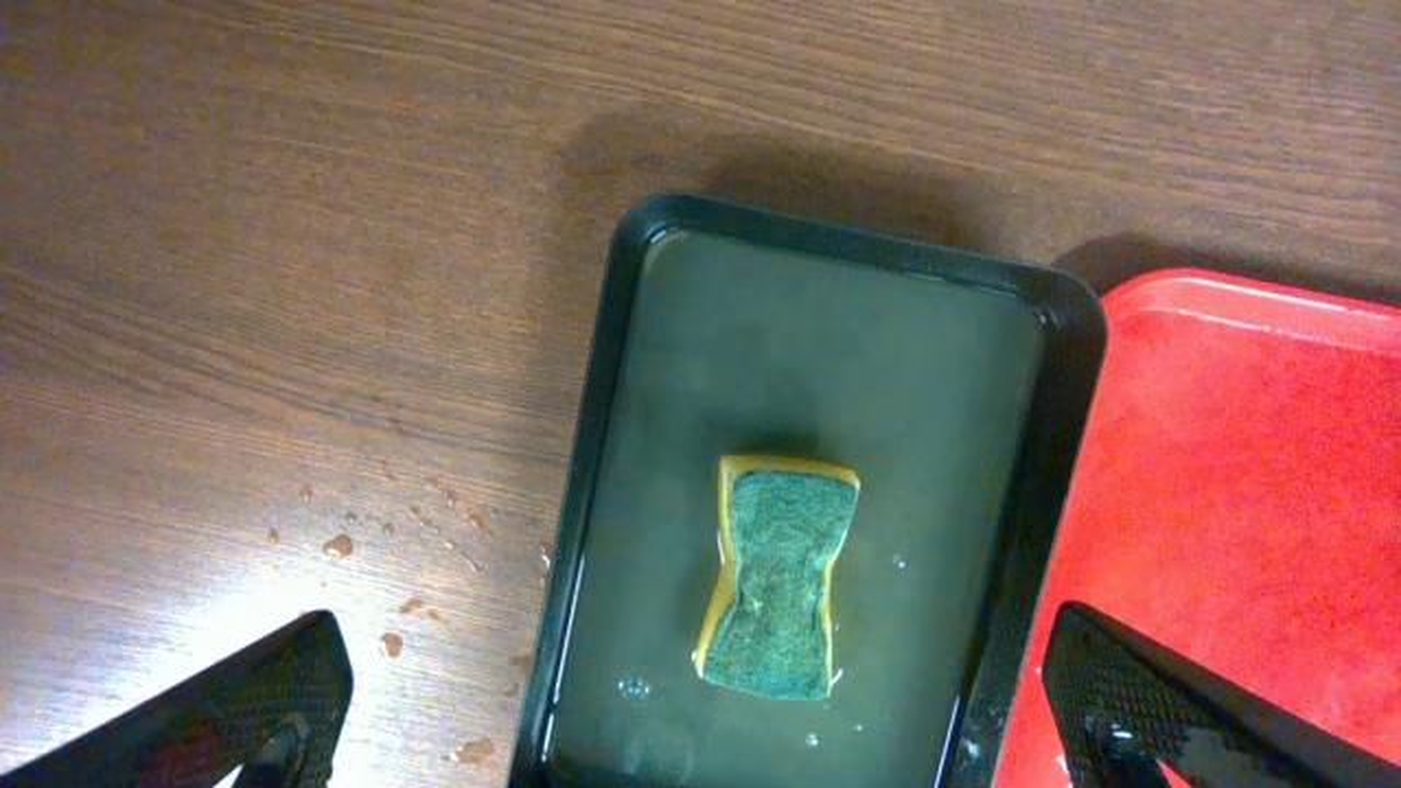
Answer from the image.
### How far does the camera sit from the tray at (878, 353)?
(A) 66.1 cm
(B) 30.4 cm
B

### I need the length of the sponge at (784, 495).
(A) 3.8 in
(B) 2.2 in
A

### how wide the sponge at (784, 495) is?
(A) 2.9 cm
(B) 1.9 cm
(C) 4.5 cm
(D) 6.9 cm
C

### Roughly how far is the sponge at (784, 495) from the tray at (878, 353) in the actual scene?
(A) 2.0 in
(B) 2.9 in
B

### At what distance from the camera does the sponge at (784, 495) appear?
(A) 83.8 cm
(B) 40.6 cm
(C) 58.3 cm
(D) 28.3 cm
D

